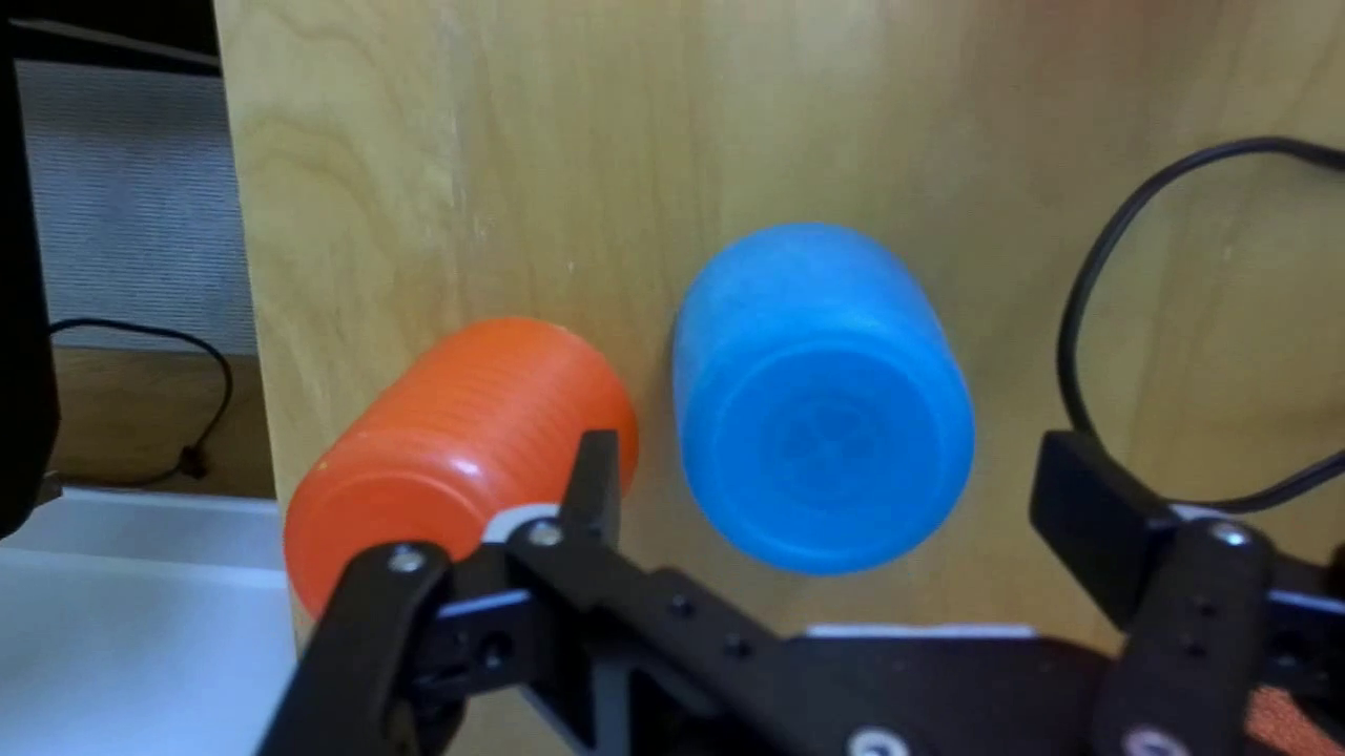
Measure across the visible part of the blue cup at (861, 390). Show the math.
True size ≈ 5.7 cm
Opposite edges: (678, 421), (961, 374)
Size in the image = √((961 − 678)² + (421 − 374)²) = 287 px
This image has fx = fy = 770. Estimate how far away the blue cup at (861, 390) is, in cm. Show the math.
Depth = focal length × true size ÷ size in the image = 770 × 5.7 ÷ 287 = 15.3 cm
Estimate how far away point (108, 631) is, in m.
0.87
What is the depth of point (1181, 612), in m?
0.09
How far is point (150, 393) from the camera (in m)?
1.12
